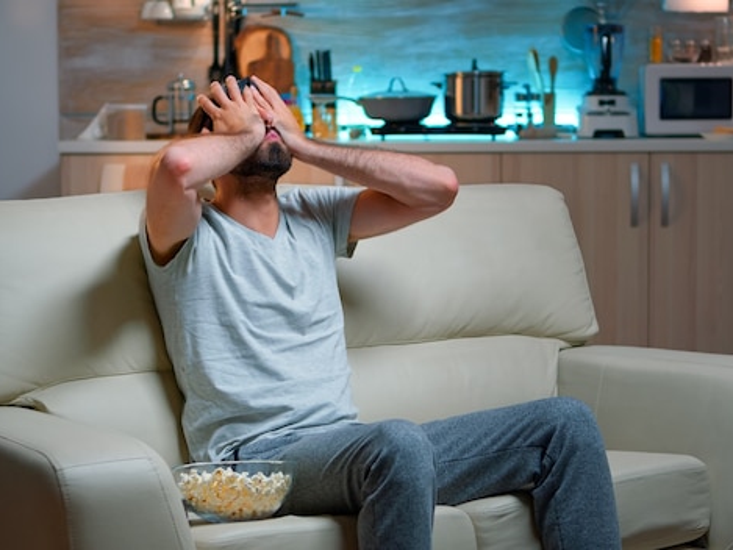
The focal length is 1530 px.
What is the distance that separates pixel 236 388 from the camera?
2728 millimetres

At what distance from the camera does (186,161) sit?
2676mm

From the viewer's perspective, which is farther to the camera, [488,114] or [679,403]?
[488,114]

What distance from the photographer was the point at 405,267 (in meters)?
3.25

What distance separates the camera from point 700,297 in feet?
18.3

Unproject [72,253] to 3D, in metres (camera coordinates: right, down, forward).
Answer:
(-0.54, -0.04, 2.80)

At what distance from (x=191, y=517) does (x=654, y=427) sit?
3.47ft

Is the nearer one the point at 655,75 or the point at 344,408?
the point at 344,408

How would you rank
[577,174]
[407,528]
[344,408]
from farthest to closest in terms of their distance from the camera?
1. [577,174]
2. [344,408]
3. [407,528]

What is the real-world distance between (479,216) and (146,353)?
0.90 meters

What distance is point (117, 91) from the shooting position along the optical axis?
620cm

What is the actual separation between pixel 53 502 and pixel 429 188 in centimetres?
109

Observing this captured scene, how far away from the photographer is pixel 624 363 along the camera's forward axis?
3.21m

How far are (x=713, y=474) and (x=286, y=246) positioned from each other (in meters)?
0.94

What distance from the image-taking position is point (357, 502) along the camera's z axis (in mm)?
2528

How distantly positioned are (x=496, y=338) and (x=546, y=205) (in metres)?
0.35

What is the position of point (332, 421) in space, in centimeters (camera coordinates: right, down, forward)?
(-6, 27, 279)

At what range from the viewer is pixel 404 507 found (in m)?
2.42

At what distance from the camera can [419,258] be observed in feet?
10.8

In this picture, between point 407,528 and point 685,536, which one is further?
point 685,536

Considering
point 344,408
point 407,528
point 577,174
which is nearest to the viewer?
point 407,528

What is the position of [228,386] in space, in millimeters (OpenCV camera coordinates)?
(-245, 199, 2726)

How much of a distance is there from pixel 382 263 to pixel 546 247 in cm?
43
